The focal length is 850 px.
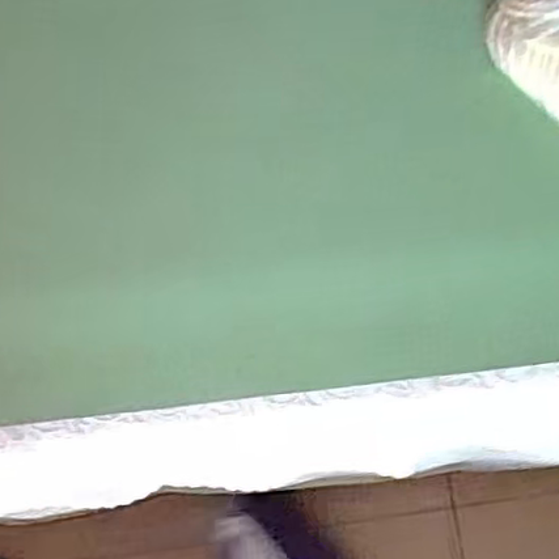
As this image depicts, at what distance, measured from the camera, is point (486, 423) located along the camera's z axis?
24.55 inches

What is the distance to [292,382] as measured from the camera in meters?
0.59

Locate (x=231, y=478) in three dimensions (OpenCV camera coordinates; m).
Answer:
(-0.038, 0.157, 0.664)

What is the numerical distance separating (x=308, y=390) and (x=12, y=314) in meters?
0.23

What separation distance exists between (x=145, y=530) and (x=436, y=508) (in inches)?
13.62

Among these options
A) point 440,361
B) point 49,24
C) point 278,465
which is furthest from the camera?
point 49,24

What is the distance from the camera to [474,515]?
984mm

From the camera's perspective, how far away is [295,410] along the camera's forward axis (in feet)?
1.94

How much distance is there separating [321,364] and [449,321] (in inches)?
3.82

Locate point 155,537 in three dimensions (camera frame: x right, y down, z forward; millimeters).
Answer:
(-147, 305, 995)

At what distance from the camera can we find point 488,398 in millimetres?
593

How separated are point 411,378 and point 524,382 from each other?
0.264ft

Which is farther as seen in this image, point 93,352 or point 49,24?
point 49,24

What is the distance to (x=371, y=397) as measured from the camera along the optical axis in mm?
586

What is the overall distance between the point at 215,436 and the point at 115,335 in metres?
0.10

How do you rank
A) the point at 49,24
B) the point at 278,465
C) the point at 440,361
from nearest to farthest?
the point at 440,361 < the point at 278,465 < the point at 49,24

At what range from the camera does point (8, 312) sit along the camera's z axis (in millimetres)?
636

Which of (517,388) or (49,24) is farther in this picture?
(49,24)

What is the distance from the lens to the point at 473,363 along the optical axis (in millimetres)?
585

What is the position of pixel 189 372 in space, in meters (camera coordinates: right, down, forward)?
(-0.064, 0.066, 0.605)

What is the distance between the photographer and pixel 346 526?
3.274 feet

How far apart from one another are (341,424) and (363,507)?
43.1 cm
